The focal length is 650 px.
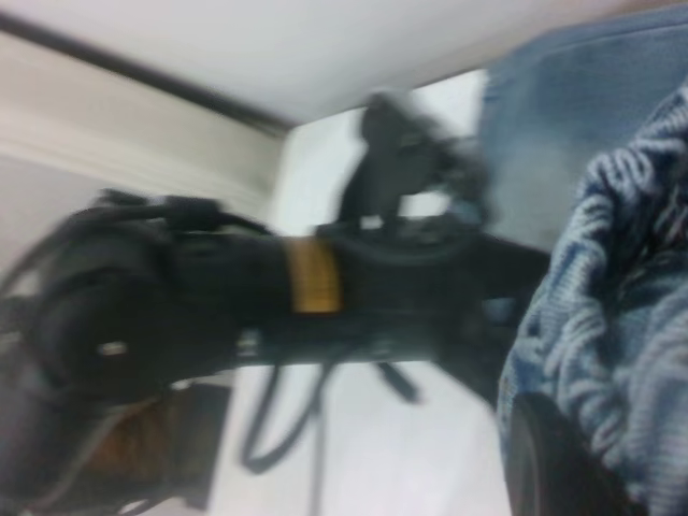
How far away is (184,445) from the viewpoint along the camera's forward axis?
6.970 feet

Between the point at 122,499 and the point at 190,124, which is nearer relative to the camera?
the point at 190,124

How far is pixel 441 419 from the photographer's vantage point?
0.49 metres

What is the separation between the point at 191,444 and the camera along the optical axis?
2131mm

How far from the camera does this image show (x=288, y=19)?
27.08 inches

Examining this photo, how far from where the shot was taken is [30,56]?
866 mm

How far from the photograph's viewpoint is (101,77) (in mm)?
917

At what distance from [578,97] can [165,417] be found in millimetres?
1900

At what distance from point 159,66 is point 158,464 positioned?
4.994 ft

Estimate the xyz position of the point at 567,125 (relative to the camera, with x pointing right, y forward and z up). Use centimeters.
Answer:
(15.4, 44.7, 9.4)

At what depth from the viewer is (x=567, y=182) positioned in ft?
1.40

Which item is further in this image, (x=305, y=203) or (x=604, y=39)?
(x=305, y=203)

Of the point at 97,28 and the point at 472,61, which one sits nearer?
the point at 472,61

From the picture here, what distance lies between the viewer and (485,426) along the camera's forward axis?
1.466 feet

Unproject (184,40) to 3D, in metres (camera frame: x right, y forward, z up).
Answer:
(-0.194, 0.825, 0.280)

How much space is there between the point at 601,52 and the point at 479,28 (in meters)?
0.19

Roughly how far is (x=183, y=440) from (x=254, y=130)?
1.38 m
